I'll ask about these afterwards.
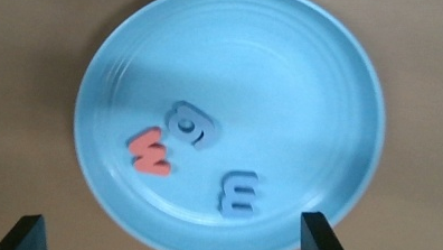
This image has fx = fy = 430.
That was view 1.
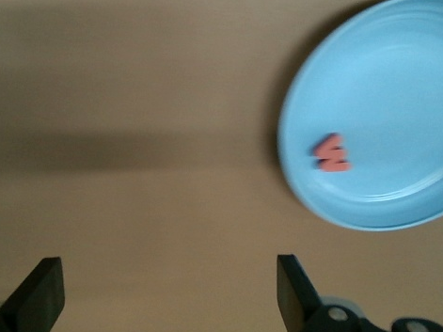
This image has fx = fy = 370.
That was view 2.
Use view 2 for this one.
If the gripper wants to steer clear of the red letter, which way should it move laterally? Left
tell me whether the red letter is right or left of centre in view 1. Left
